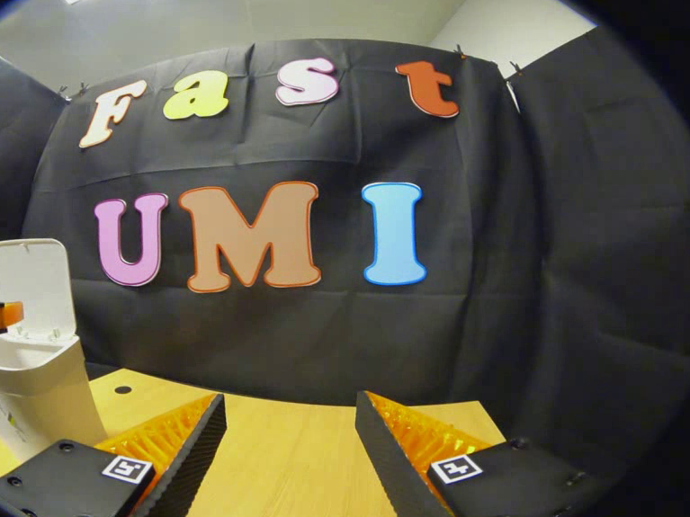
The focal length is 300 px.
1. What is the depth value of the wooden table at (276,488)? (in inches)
I'd estimate 12.9 inches.
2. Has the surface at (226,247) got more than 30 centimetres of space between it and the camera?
Yes
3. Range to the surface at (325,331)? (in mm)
It's roughly 742 millimetres from the lens.
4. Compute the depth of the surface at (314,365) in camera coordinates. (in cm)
The depth is 74.2 centimetres.
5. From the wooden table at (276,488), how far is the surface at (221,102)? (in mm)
They're about 1103 millimetres apart.
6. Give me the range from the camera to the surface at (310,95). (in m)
The camera is 0.749 metres from the surface at (310,95).
